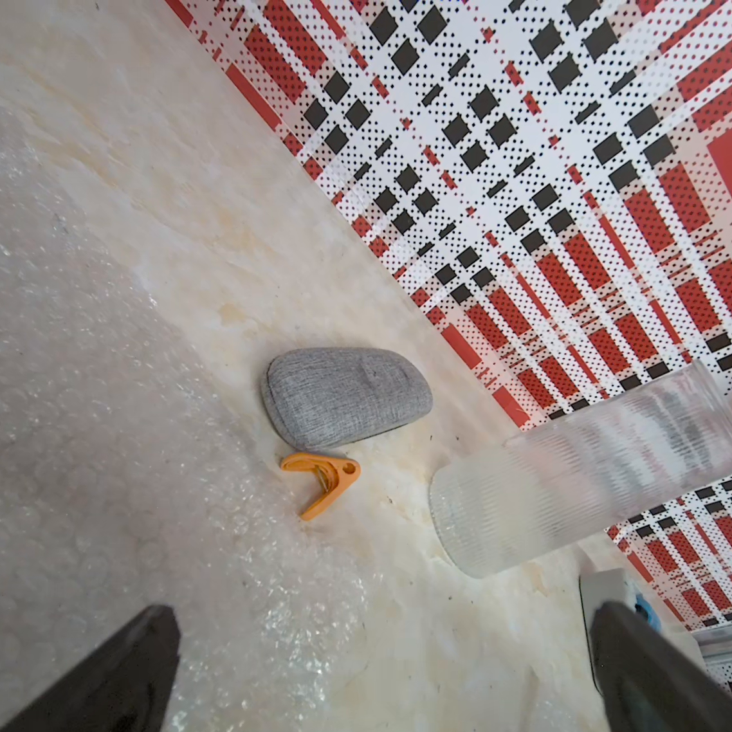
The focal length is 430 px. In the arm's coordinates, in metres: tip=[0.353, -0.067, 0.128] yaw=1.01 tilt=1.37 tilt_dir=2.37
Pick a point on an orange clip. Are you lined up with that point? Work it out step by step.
Orange clip: pixel (339, 473)
Where the gripper would land if lowered straight down: (141, 715)
Gap right in the picture ≈ 0.065 m
Gap up in the picture ≈ 0.120 m
Picture right, in the arm's axes = (cos(yaw), sin(yaw)) = (cos(1.01), sin(1.01)) = (0.532, 0.847)
Picture up, in the arm's axes = (-sin(yaw), cos(yaw)) = (-0.847, 0.532)
Move = gap right × picture right + gap up × picture up = 0.065 × (0.532, 0.847) + 0.120 × (-0.847, 0.532) = (-0.067, 0.119) m
Goal = tip + move = (0.353, -0.067) + (-0.067, 0.119) = (0.286, 0.052) m
Length of the move = √((-0.067)² + 0.119²) = 0.137 m
Lined up (within 0.02 m)? 0.137 ≥ 0.02, so no
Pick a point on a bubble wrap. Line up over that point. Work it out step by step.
Bubble wrap: pixel (13, 475)
Where the gripper would land if lowered straight down: (141, 715)
Gap right in the picture ≈ -0.072 m
Gap up in the picture ≈ 0.056 m
Picture right, in the arm's axes = (cos(yaw), sin(yaw)) = (cos(1.01), sin(1.01)) = (0.532, 0.847)
Picture up, in the arm's axes = (-sin(yaw), cos(yaw)) = (-0.847, 0.532)
Move = gap right × picture right + gap up × picture up = -0.072 × (0.532, 0.847) + 0.056 × (-0.847, 0.532) = (-0.086, -0.031) m
Goal = tip + move = (0.353, -0.067) + (-0.086, -0.031) = (0.267, -0.098) m
Length of the move = √((-0.086)² + (-0.031)²) = 0.091 m
Lined up before moving (within 0.02 m)? 0.091 ≥ 0.02, so no
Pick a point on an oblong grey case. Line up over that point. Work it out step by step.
Oblong grey case: pixel (339, 395)
Where the gripper would land if lowered straight down: (141, 715)
Gap right in the picture ≈ 0.041 m
Gap up in the picture ≈ 0.149 m
Picture right, in the arm's axes = (cos(yaw), sin(yaw)) = (cos(1.01), sin(1.01)) = (0.532, 0.847)
Picture up, in the arm's axes = (-sin(yaw), cos(yaw)) = (-0.847, 0.532)
Move = gap right × picture right + gap up × picture up = 0.041 × (0.532, 0.847) + 0.149 × (-0.847, 0.532) = (-0.104, 0.114) m
Goal = tip + move = (0.353, -0.067) + (-0.104, 0.114) = (0.249, 0.047) m
Length of the move = √((-0.104)² + 0.114²) = 0.154 m
Lined up before moving (within 0.02 m)? 0.154 ≥ 0.02, so no
